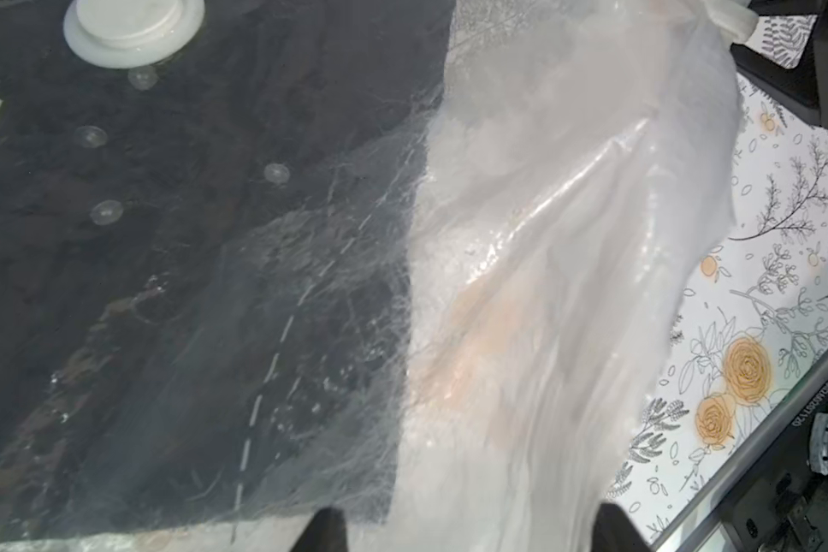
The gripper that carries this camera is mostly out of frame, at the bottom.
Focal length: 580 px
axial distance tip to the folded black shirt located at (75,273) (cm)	13.1
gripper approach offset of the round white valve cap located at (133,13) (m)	0.200
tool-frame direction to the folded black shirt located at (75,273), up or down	down
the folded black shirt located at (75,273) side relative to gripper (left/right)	left
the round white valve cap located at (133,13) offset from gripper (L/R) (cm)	14.3 to the left
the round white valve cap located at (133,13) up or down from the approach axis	up
